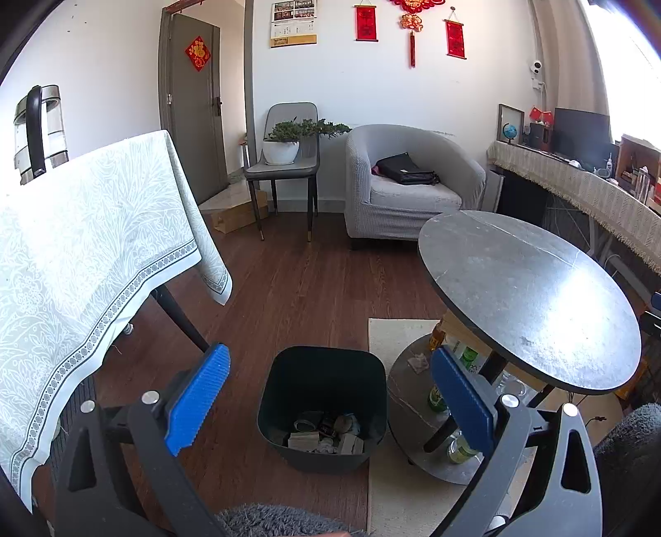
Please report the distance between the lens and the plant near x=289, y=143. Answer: 1291 mm
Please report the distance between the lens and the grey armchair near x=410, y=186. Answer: 1231 mm
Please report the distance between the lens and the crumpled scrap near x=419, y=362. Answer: 634 mm
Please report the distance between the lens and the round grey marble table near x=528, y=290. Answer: 271 mm
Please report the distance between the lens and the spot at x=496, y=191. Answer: 1399 mm
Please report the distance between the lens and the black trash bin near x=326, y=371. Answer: 545 mm
